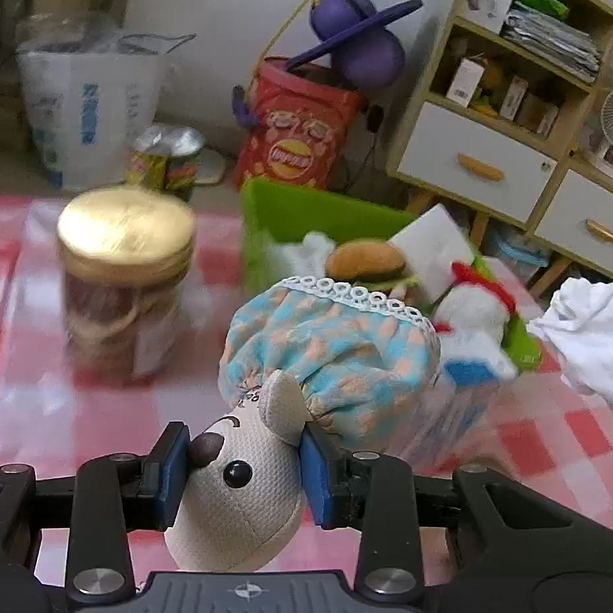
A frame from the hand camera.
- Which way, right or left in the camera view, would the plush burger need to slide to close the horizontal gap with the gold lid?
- left
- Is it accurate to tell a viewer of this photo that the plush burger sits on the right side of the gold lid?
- yes
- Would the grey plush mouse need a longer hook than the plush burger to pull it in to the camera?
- no
